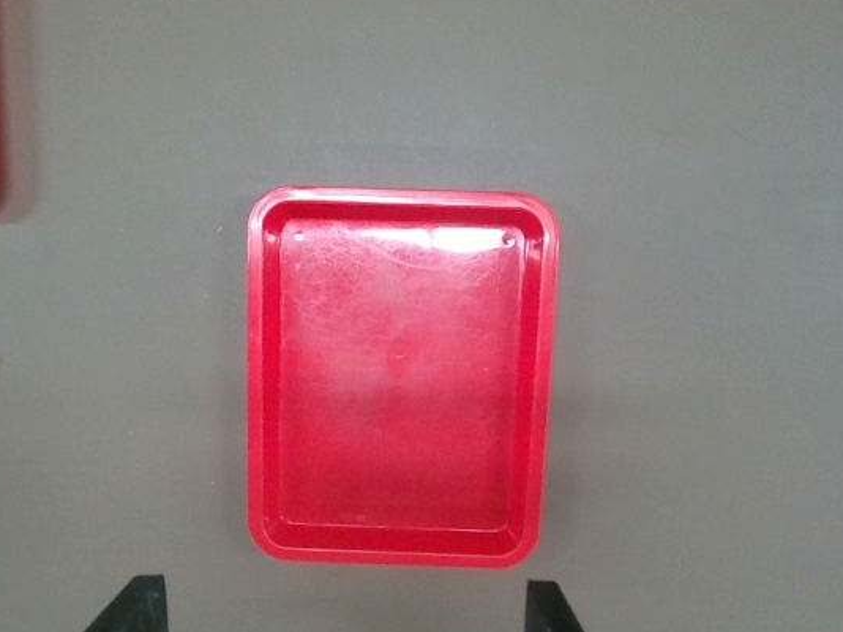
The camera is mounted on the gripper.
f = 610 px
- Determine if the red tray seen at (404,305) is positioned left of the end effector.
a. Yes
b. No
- b
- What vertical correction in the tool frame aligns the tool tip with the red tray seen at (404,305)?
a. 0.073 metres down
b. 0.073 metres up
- b
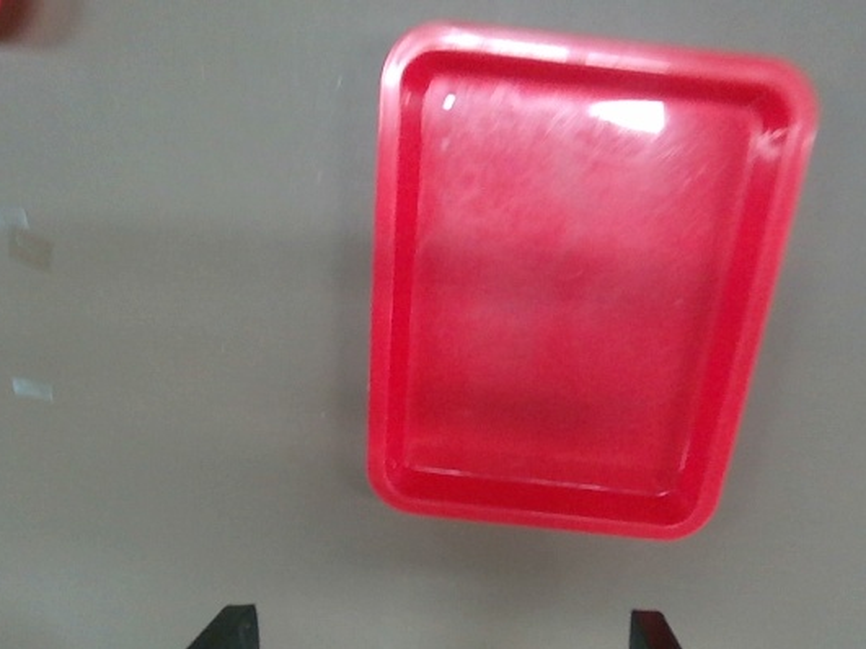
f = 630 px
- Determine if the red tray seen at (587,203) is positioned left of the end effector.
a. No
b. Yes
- a
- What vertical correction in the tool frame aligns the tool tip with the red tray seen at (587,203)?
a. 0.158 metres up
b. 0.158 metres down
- a
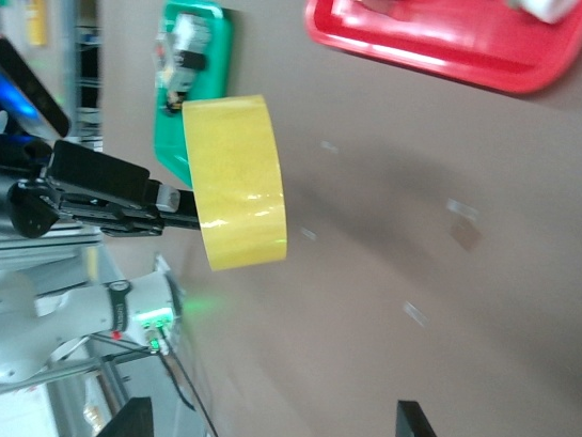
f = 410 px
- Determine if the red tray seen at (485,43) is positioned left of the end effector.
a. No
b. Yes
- a
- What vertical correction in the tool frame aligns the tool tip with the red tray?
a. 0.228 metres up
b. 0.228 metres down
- a
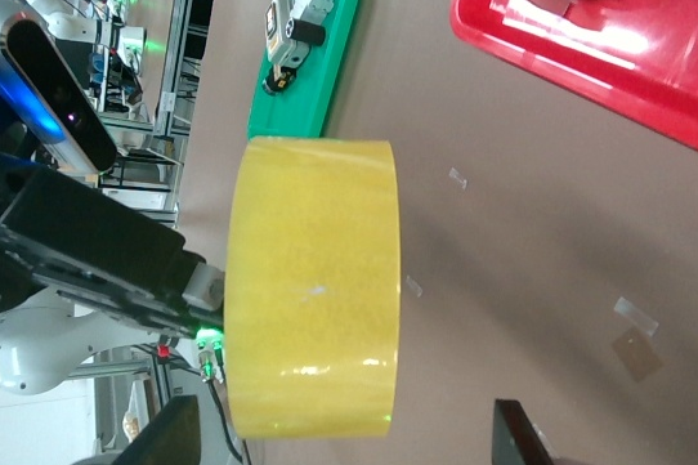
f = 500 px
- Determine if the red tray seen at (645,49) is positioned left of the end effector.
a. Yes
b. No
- b
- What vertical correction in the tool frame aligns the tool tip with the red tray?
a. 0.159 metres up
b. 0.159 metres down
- a
